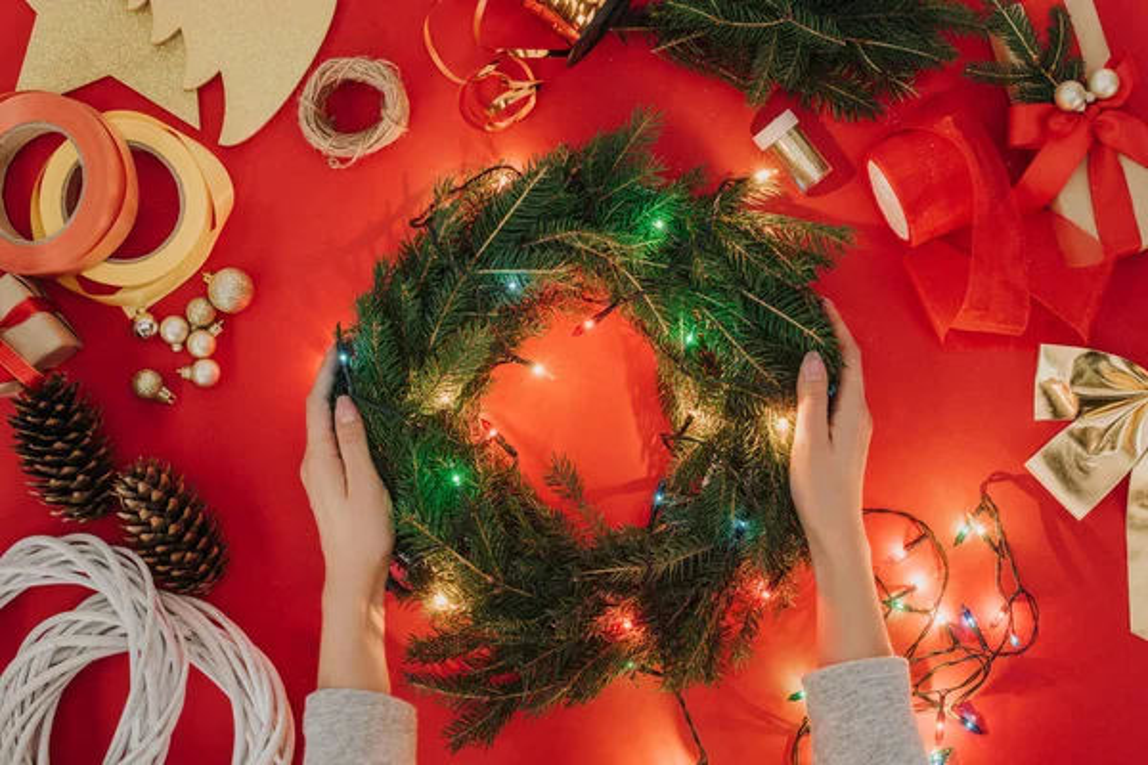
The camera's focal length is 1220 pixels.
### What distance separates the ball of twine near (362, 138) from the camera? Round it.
about 34 inches

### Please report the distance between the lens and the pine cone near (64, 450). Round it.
about 33 inches

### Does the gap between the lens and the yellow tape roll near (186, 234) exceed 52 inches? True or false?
false

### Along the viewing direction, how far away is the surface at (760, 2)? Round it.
about 33 inches

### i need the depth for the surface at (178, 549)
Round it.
about 33 inches

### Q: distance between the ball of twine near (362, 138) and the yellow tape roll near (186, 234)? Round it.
about 6 inches

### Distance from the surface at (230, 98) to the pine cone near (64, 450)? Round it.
about 11 inches

